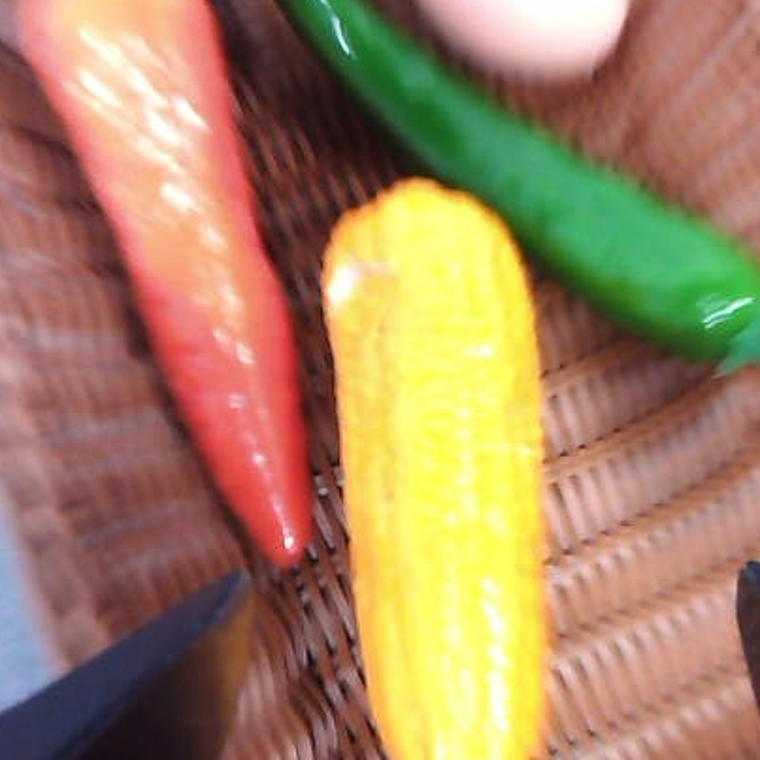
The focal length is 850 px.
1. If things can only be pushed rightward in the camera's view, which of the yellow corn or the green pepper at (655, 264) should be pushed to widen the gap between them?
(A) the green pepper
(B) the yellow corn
(A)
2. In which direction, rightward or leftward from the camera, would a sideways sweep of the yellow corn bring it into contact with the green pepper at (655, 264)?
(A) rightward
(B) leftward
(A)
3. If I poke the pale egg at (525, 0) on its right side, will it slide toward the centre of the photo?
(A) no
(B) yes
(B)
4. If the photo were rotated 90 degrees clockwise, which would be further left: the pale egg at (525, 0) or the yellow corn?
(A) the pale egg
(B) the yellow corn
(B)
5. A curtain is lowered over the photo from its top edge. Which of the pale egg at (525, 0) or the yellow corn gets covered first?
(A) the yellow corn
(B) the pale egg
(B)
